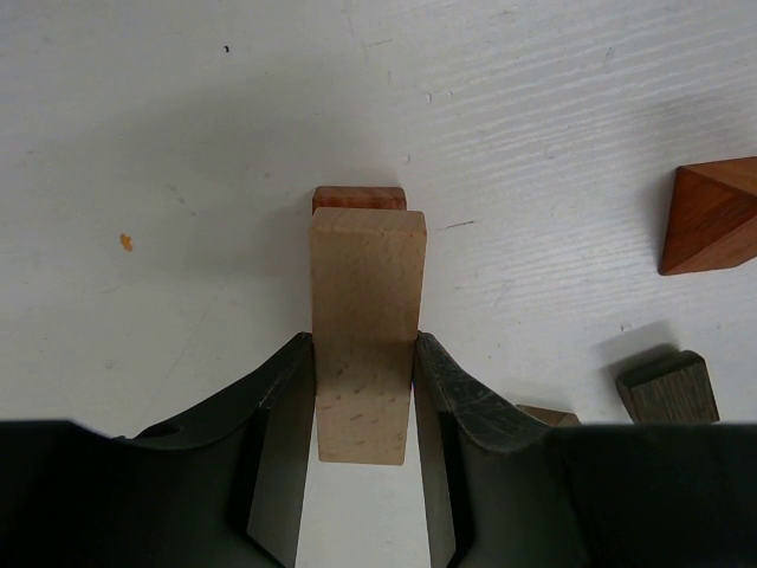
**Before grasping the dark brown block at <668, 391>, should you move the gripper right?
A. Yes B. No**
A

